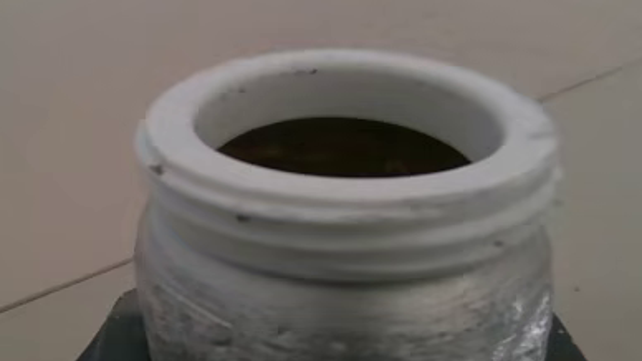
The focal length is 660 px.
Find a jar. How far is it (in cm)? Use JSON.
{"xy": [381, 300], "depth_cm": 5.4}
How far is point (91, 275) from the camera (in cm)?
20.9
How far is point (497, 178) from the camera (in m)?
0.054
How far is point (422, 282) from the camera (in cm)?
5.5
